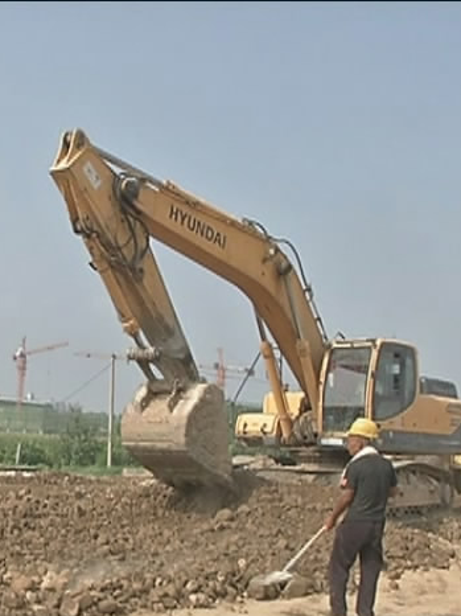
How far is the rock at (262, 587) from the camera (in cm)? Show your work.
Edge pixels: (246, 588), (280, 588)
True span ≈ 29.7 cm
Span in pixels = 280 - 246 = 34 px
Focal length ≈ 1070 px
Depth = focal length × true span / span in pixels = 1070 × 29.7 / 34 = 934.7 cm
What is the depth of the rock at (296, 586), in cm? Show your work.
Edge pixels: (283, 590), (314, 590)
True span ≈ 27.6 cm
Span in pixels = 314 - 283 = 31 px
Depth = focal length × true span / span in pixels = 1070 × 27.6 / 31 = 952.6 cm
